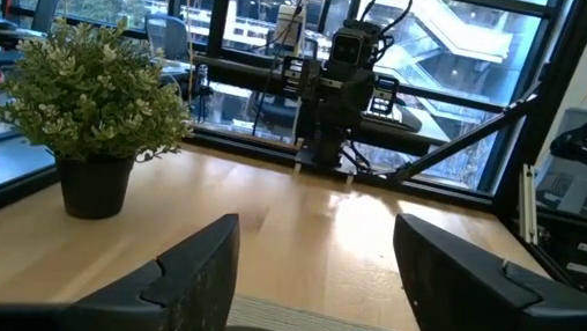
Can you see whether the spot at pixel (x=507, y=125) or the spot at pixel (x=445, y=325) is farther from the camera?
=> the spot at pixel (x=507, y=125)
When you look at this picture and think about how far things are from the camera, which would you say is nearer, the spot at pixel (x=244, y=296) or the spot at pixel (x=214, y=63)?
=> the spot at pixel (x=244, y=296)
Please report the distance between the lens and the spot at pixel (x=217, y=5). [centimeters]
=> 109.5 cm
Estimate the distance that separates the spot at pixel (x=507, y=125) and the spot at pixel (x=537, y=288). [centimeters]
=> 75.5 cm
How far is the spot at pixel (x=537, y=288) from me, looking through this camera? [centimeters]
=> 6.2 cm
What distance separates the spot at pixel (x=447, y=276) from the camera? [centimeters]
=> 7.5 cm
